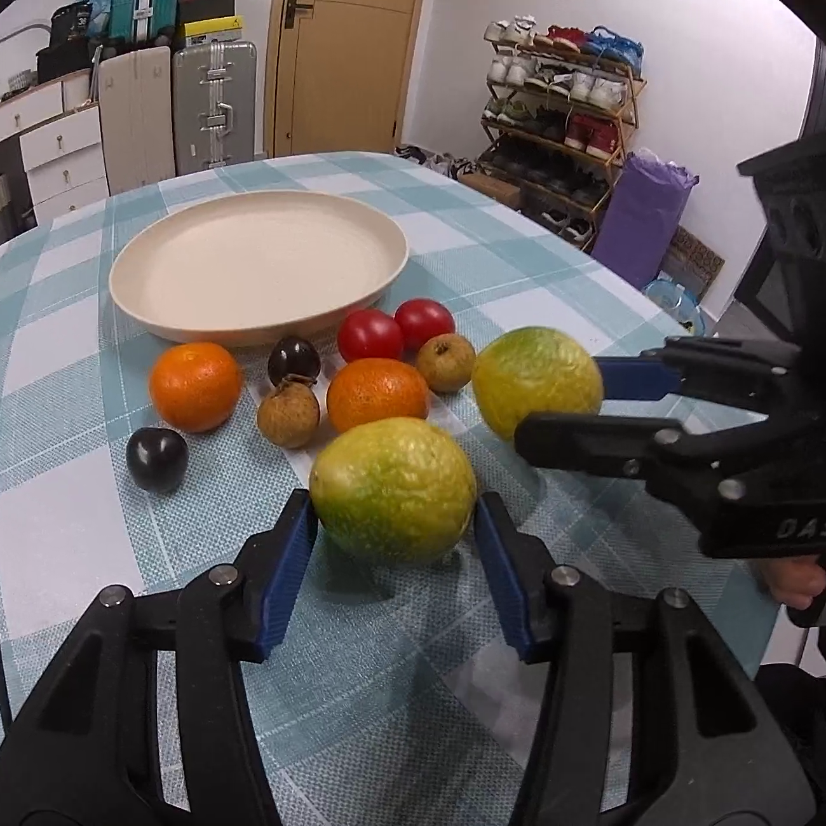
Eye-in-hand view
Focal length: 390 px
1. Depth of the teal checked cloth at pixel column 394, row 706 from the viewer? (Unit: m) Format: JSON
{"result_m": 0.095}
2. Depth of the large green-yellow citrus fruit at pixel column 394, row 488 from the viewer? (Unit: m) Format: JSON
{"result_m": 0.101}
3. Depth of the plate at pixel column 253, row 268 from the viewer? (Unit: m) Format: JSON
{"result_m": 0.242}
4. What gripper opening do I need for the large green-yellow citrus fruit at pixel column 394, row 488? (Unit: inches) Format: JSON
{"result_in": 1.9}
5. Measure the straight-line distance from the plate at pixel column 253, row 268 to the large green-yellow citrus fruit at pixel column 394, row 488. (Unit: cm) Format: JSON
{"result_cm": 20.4}
